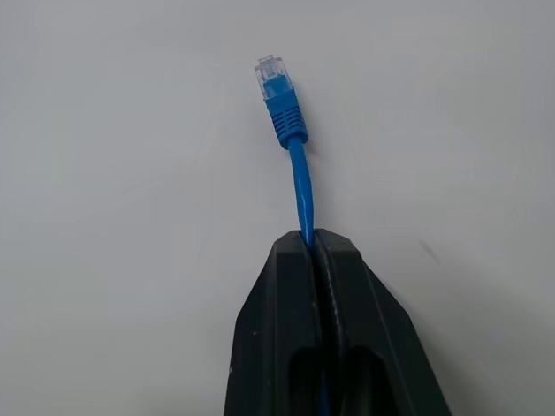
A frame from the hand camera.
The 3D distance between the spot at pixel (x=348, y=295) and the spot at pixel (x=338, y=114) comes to 78 mm.
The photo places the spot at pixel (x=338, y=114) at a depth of 125 mm.
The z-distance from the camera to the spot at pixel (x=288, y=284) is 67 mm.
